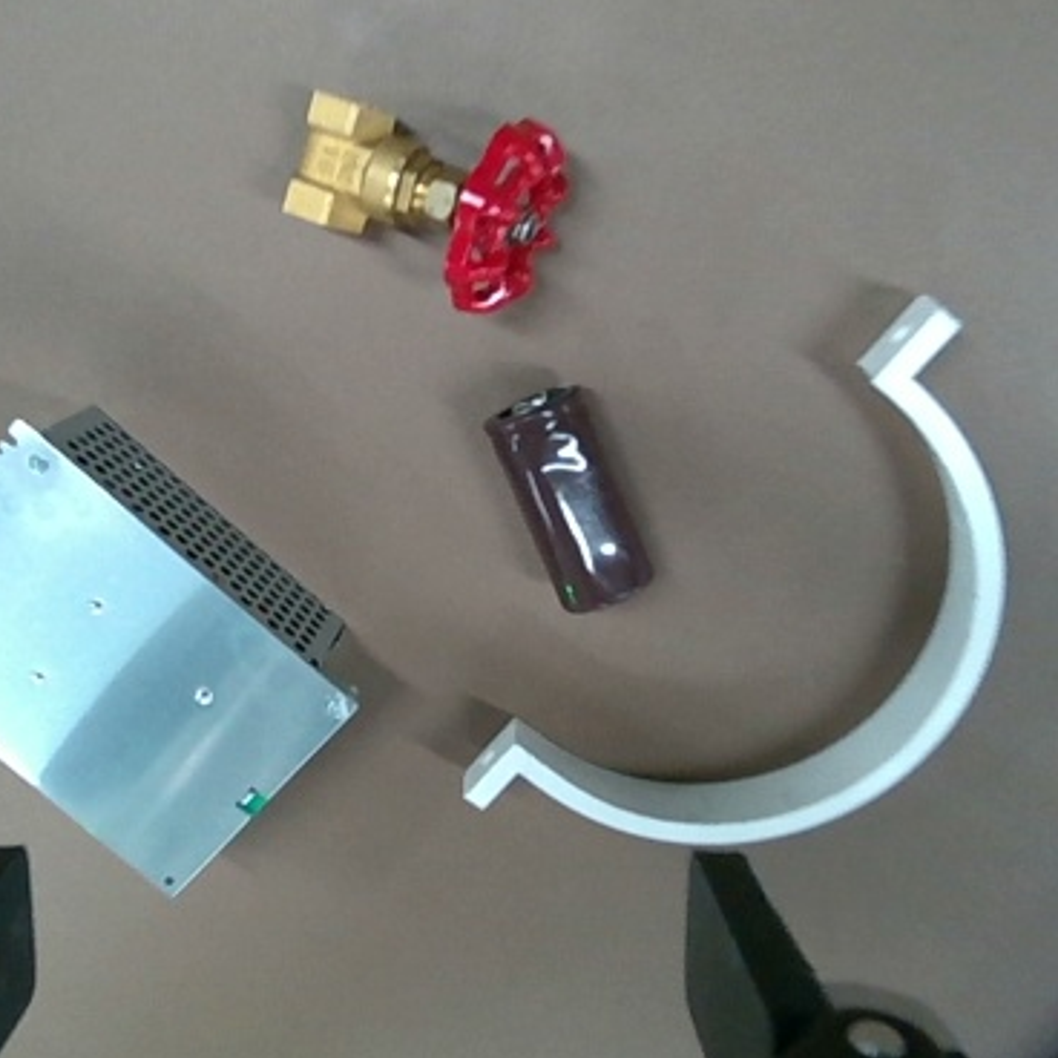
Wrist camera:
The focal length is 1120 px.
How much jaw opening does the dark electrolytic capacitor at pixel <550, 449> require? 2.8 cm
Guess how far the red-handled brass valve at pixel <366, 168> is from the lens. 29.8 cm
How much does the dark electrolytic capacitor at pixel <550, 449> measure along its longest side? 6.4 cm
How much is the distance from the dark electrolytic capacitor at pixel <550, 449> to the perforated grey metal box at pixel <122, 648>? 14.1 cm
What's the camera depth reading for the dark electrolytic capacitor at pixel <550, 449>? 31.2 cm
